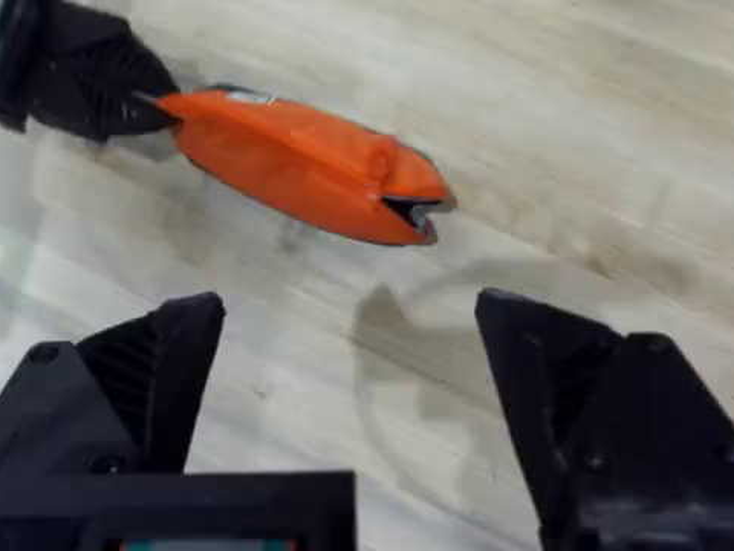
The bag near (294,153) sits 386 mm from the camera.
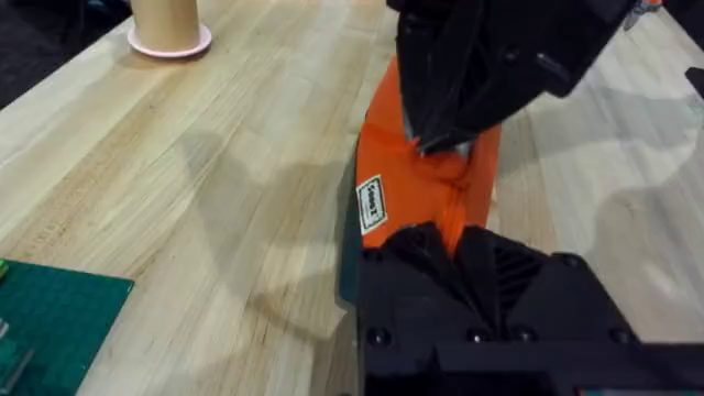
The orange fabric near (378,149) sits 231 mm from the camera.
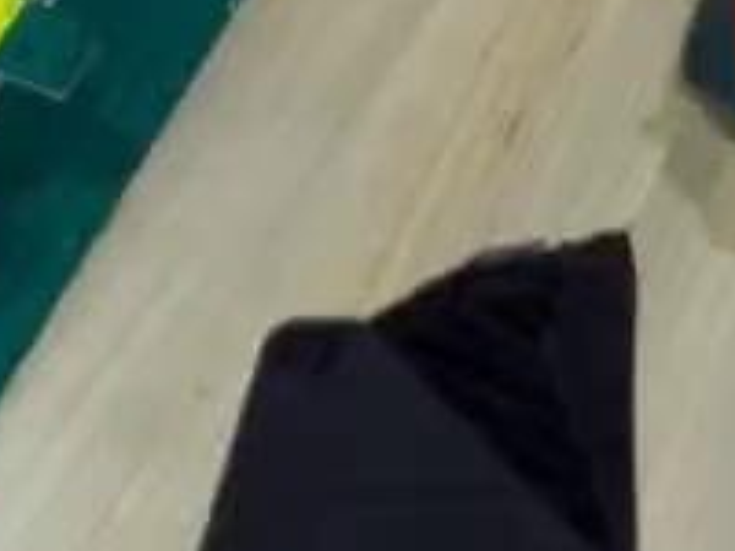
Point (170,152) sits 358 mm from the camera.
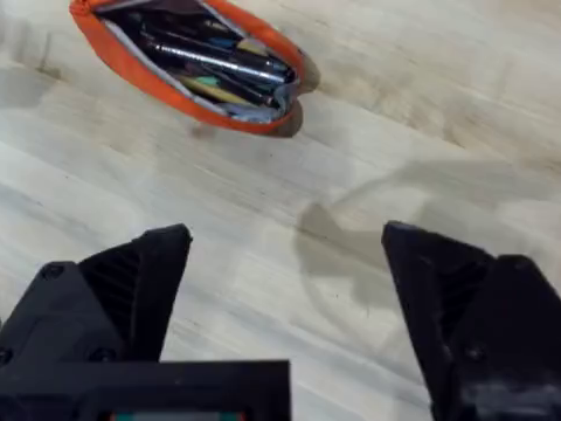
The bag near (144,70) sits 369 mm from the camera.
